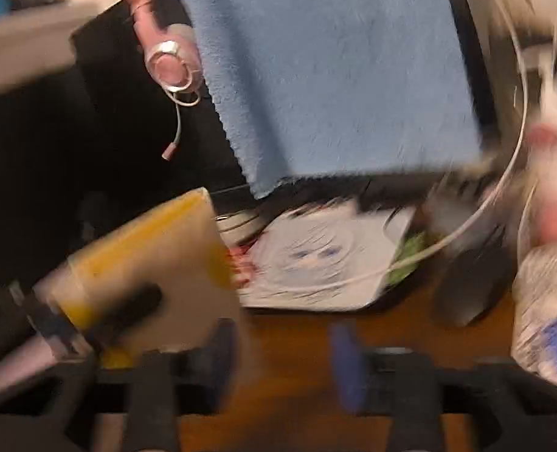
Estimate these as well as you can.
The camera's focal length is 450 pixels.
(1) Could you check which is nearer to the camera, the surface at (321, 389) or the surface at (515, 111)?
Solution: Looking at the surface at (321, 389) and the surface at (515, 111), the camera sits closer to the surface at (321, 389).
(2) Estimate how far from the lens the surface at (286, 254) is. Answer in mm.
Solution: From the lens, the surface at (286, 254) is about 573 mm away.
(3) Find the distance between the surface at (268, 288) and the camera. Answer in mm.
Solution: From the viewpoint of this photo, the surface at (268, 288) is 519 mm away.
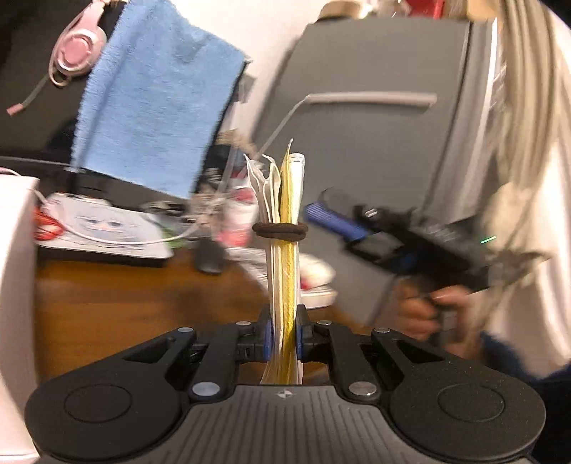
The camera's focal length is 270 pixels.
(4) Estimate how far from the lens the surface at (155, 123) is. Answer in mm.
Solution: From the lens, the surface at (155, 123) is about 443 mm away.
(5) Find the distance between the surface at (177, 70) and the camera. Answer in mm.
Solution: From the viewpoint of this photo, the surface at (177, 70) is 413 mm away.
